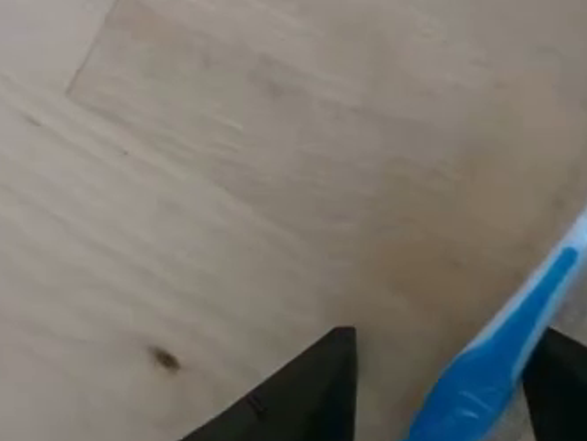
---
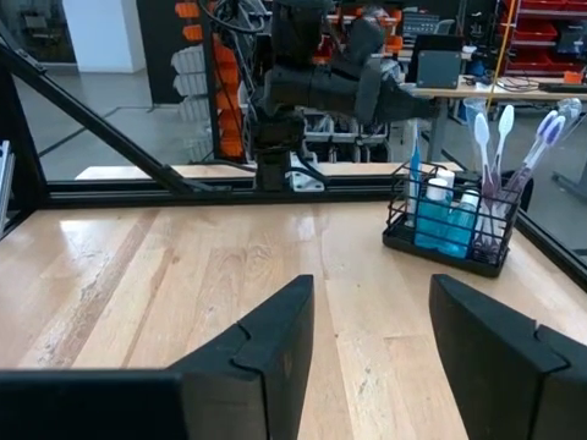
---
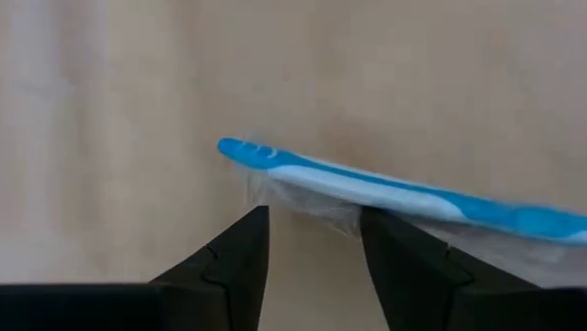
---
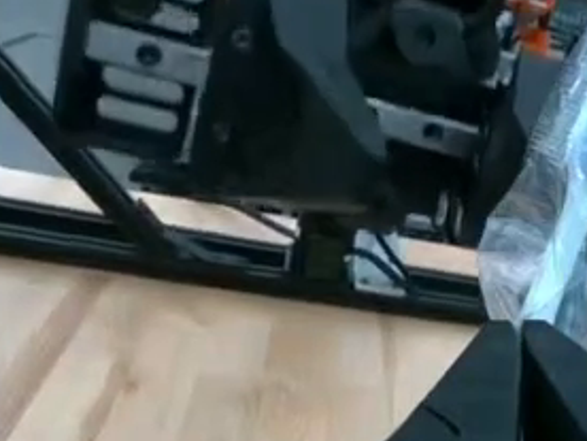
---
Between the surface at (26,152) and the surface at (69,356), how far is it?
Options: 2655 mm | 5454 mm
2655 mm
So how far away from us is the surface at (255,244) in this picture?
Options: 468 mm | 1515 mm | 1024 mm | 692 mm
692 mm
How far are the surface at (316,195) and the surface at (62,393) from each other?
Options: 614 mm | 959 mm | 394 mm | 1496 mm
394 mm
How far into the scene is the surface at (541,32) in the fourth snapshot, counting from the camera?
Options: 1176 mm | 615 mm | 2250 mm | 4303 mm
2250 mm
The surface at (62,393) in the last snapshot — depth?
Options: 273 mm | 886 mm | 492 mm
492 mm
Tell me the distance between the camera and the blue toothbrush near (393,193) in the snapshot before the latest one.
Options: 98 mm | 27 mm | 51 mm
98 mm
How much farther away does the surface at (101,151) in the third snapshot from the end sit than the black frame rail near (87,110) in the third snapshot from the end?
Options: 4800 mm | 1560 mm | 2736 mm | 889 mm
2736 mm
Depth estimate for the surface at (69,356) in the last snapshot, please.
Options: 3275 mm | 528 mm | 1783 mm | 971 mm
528 mm
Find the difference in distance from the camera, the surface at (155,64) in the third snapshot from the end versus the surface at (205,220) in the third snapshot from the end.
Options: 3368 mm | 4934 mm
3368 mm
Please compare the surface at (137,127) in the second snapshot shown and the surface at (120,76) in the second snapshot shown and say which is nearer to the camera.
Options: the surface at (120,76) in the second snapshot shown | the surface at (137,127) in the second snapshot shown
the surface at (137,127) in the second snapshot shown
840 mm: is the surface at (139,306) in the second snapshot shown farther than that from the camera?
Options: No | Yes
No
